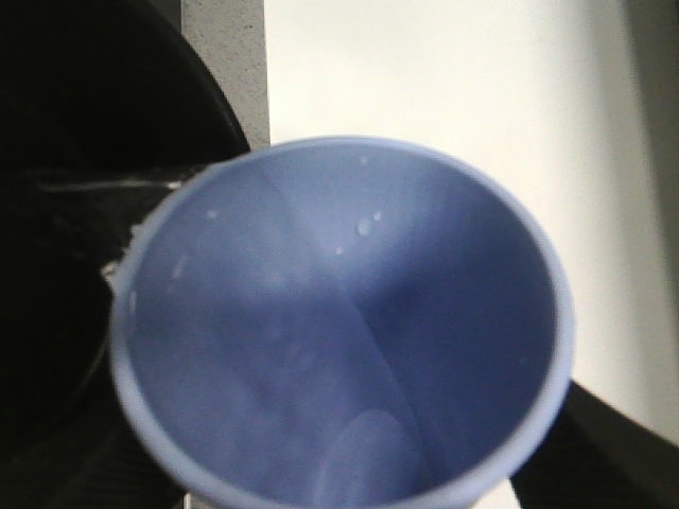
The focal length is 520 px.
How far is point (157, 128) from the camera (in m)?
0.215
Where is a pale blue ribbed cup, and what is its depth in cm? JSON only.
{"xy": [343, 315], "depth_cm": 16.0}
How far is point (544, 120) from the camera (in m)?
0.349
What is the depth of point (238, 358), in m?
0.134
